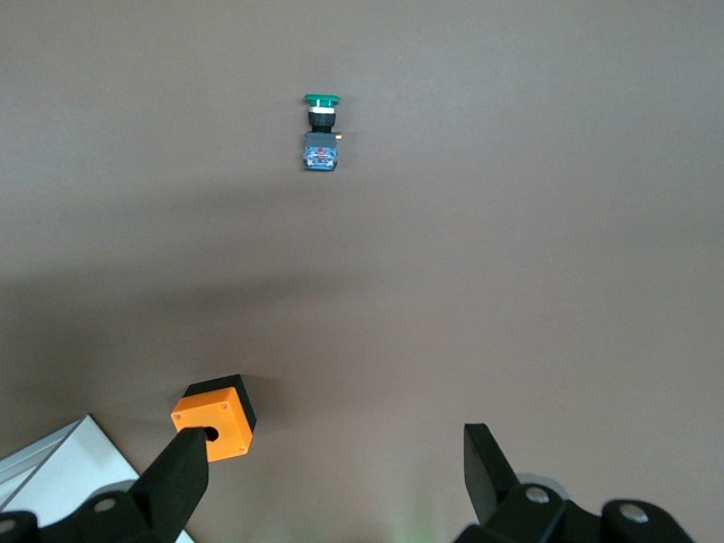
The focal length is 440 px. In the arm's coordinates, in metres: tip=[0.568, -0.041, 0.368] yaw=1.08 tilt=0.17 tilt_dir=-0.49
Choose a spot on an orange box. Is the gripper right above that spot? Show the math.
Orange box: pixel (215, 404)
Spot straight below the gripper: (352, 236)
Gap right in the picture ≈ -0.164 m
Gap up in the picture ≈ -0.188 m
Picture right, in the arm's axes = (cos(yaw), sin(yaw)) = (cos(1.08), sin(1.08)) = (0.471, 0.882)
Picture up, in the arm's axes = (-sin(yaw), cos(yaw)) = (-0.882, 0.471)
Move = gap right × picture right + gap up × picture up = -0.164 × (0.471, 0.882) + (-0.188) × (-0.882, 0.471) = (0.089, -0.233) m
Target = tip + move = (0.568, -0.041) + (0.089, -0.233) = (0.657, -0.274) m
Distance to move = √(0.089² + (-0.233)²) = 0.249 m
Lined up (within 0.02 m)? 0.249 ≥ 0.02, so no
